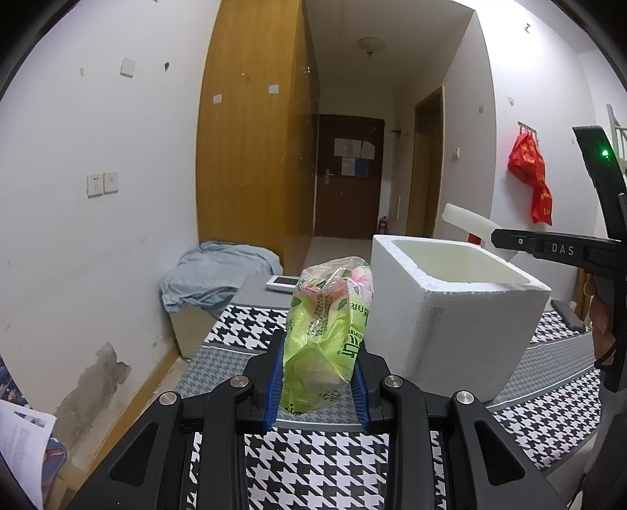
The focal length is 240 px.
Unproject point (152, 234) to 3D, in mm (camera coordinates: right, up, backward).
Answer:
(-805, 190, -984)

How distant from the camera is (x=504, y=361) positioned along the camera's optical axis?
19.2 centimetres

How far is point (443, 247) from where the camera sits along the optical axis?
31.0 cm

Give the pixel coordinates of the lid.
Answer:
[466, 219]

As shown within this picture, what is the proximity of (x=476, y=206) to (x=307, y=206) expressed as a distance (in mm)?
1939

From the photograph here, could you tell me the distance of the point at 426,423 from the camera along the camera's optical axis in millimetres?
53

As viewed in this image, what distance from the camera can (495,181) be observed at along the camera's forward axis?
1.094m

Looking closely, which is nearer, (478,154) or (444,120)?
(478,154)

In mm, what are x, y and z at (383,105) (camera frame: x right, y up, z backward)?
(1103, 2707, -3115)

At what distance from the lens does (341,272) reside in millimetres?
125

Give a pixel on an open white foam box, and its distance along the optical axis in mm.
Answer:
(450, 313), 164 mm

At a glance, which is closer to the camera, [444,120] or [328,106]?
[444,120]

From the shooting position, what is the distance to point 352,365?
9.3 centimetres

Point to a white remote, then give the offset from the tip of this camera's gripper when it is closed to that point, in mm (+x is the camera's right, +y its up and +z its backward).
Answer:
(283, 282), offset (-68, 15, -379)

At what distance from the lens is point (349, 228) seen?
394.7 centimetres

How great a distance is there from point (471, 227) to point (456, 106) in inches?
80.33

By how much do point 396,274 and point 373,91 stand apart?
4.167 metres

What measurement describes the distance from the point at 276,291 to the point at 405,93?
3541 mm

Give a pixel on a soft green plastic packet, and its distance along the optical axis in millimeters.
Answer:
(329, 333), 101 millimeters

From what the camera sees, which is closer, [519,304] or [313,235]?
[519,304]

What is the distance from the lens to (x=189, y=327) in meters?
1.094
